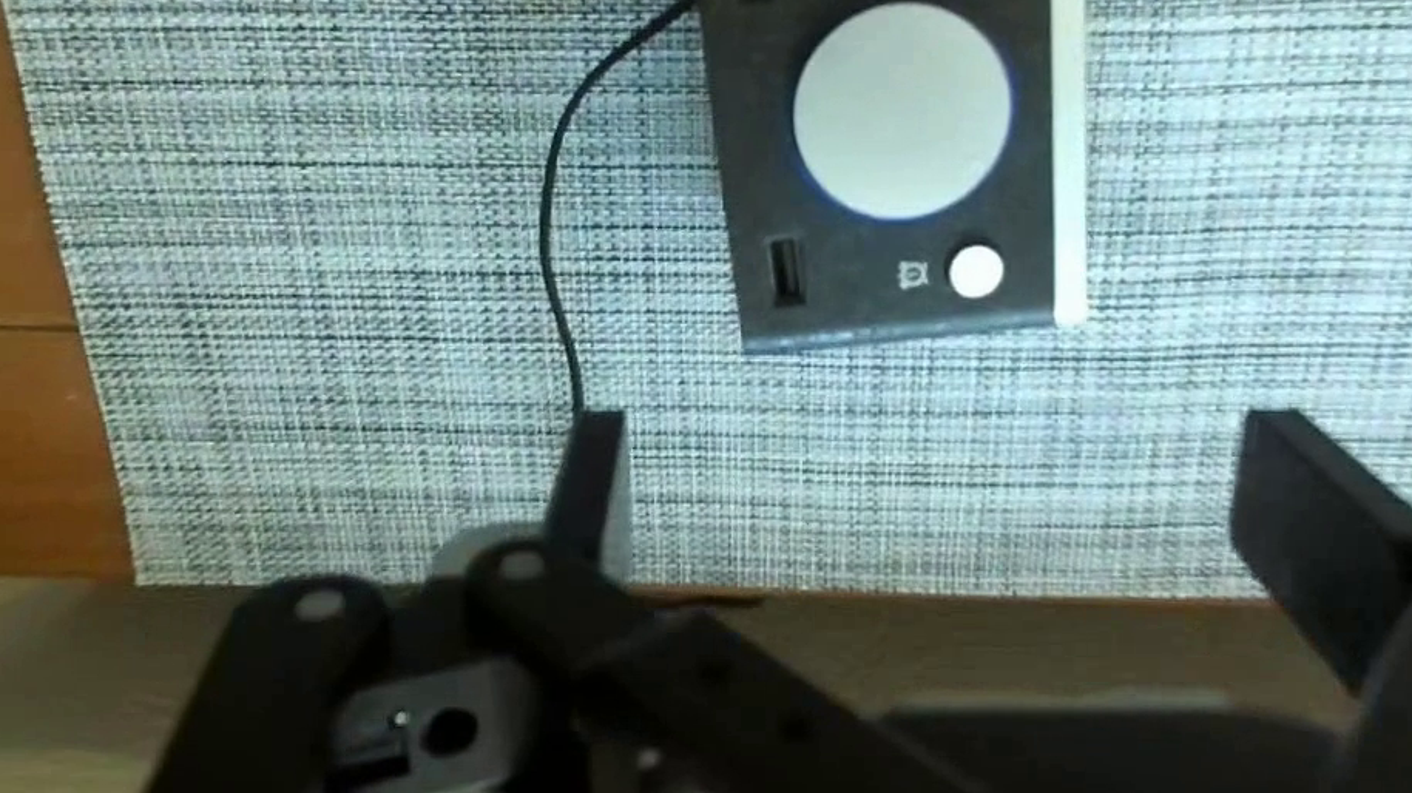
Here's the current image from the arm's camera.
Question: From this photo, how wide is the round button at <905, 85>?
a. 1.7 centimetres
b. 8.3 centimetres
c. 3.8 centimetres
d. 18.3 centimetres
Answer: c

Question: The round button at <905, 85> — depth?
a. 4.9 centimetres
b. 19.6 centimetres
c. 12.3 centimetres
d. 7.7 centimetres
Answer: b

